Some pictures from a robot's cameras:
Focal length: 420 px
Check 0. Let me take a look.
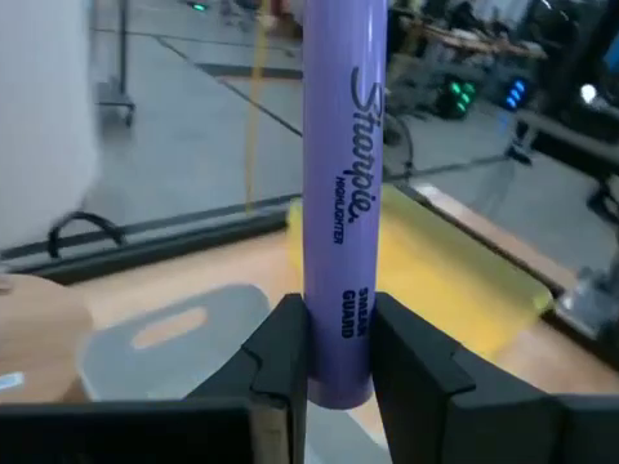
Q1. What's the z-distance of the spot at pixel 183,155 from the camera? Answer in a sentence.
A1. Relative to the camera, the spot at pixel 183,155 sits at a depth of 2.51 m.

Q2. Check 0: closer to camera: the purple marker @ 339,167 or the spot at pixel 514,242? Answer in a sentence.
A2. Out of the purple marker @ 339,167 and the spot at pixel 514,242, closest to the camera is the purple marker @ 339,167.

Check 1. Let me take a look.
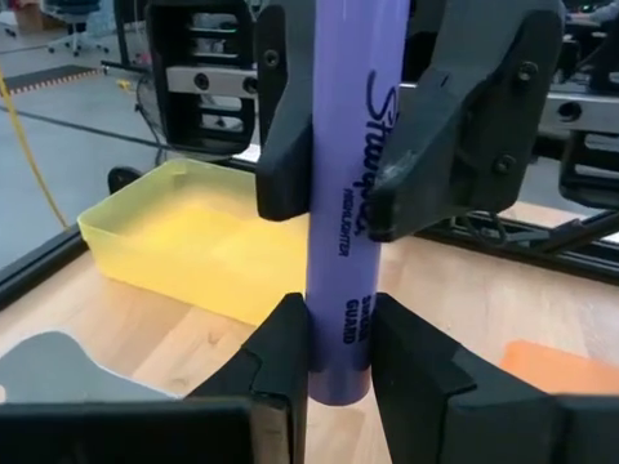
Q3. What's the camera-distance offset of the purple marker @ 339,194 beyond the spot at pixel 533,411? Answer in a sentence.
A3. Subtracting the depth of the spot at pixel 533,411 from that of the purple marker @ 339,194 gives 0.04 m.

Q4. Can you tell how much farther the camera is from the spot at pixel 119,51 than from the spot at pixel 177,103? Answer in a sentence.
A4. Along the viewing axis, the spot at pixel 119,51 lies beyond the spot at pixel 177,103 by 3.92 m.

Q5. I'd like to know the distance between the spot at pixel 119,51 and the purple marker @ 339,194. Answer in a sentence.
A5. The distance from the spot at pixel 119,51 to the purple marker @ 339,194 is 4.79 m.

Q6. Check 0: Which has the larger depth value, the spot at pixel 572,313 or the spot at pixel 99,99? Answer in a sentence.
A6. Of the two, the spot at pixel 572,313 and the spot at pixel 99,99, the farther is the spot at pixel 99,99.

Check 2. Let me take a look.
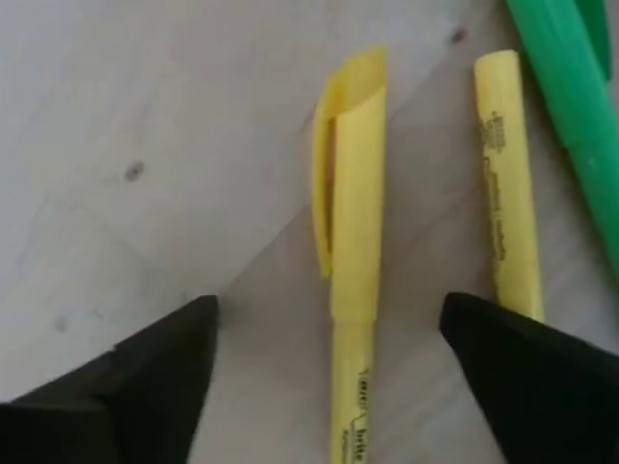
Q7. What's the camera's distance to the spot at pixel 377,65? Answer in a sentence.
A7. The distance from the camera to the spot at pixel 377,65 is 0.09 m.

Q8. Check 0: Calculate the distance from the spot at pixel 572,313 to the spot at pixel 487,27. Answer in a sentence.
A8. The vector from the spot at pixel 572,313 to the spot at pixel 487,27 has a length of 4.74 m.

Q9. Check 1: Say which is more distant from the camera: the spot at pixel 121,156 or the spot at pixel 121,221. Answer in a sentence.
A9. Of the spot at pixel 121,156 and the spot at pixel 121,221, the more remote from the camera is the spot at pixel 121,156.

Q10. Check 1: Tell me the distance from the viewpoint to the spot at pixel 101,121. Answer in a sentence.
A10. From the lens, the spot at pixel 101,121 is about 3.04 m away.

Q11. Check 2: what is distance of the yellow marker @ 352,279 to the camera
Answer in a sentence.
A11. The scene depth at the yellow marker @ 352,279 is 0.09 m.

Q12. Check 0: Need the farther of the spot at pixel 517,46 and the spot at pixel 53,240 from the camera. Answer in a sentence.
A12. Comparing the spot at pixel 53,240 and the spot at pixel 517,46, the more distant object is the spot at pixel 517,46.

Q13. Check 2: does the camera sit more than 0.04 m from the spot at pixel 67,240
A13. Yes.

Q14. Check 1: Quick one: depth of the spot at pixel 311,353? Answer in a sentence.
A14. The photo places the spot at pixel 311,353 at a depth of 0.10 m.

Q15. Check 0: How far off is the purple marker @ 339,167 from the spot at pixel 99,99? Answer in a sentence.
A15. Measured point to point, the spot at pixel 99,99 and the purple marker @ 339,167 are 2.99 m apart.

